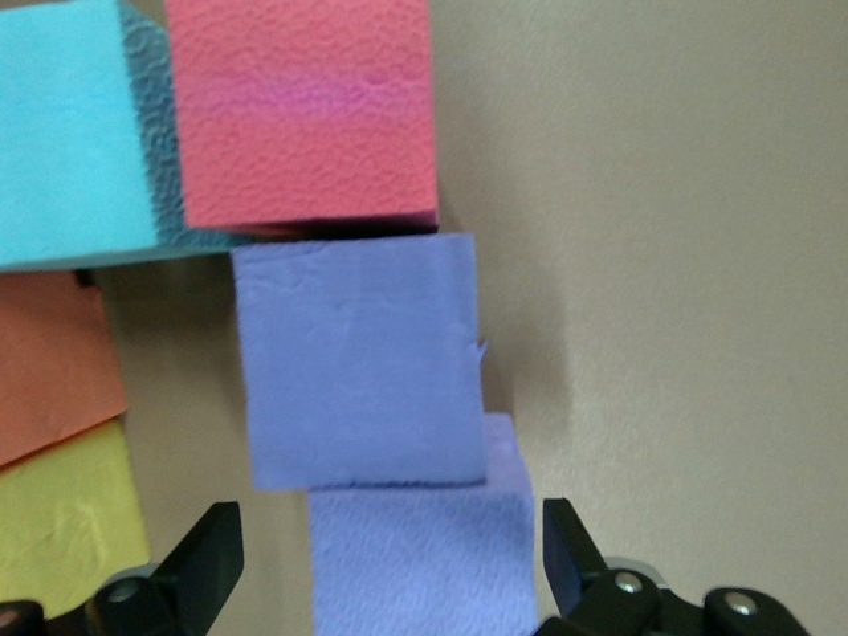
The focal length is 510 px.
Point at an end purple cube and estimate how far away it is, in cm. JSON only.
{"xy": [425, 557], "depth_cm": 12.4}
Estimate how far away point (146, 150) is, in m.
0.119
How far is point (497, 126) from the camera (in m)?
0.171
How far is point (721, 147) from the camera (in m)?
0.169
